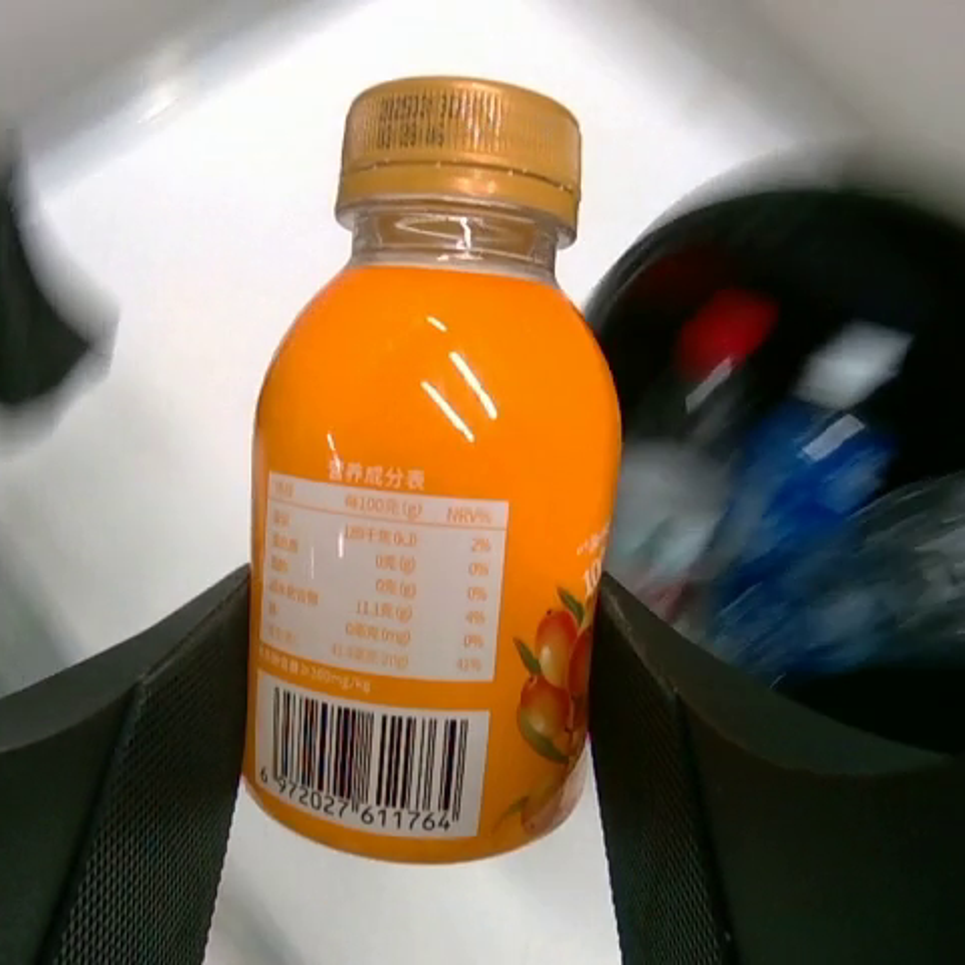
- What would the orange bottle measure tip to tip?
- Around 111 millimetres
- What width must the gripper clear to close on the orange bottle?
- Around 56 millimetres
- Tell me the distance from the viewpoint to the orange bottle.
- Around 105 millimetres
